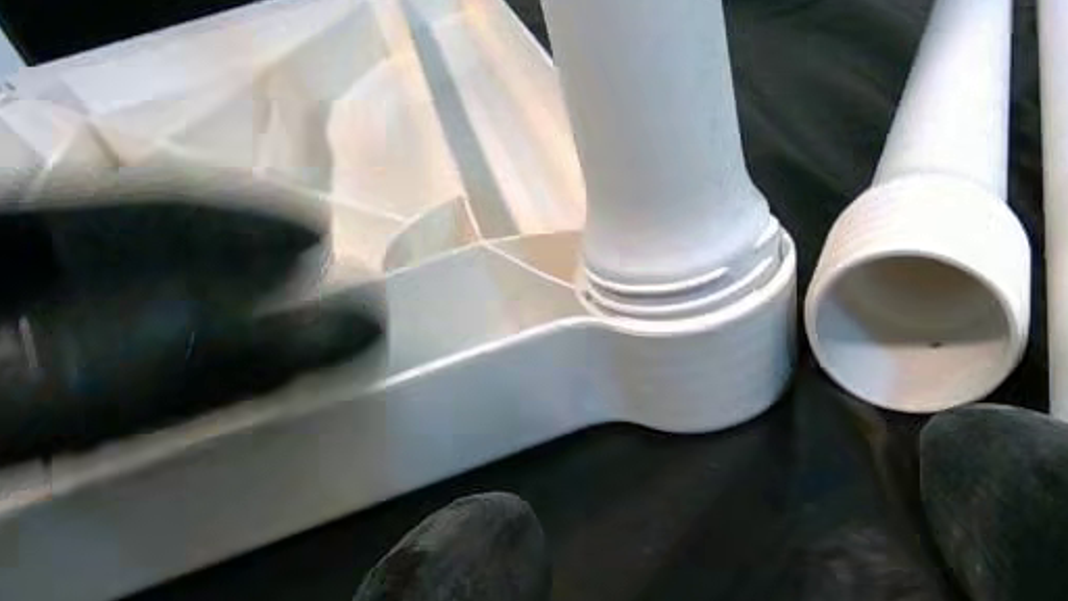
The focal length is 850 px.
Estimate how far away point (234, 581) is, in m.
0.189
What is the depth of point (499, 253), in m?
0.193
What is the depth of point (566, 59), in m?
0.153
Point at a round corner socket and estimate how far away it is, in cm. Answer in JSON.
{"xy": [925, 245], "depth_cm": 16.6}
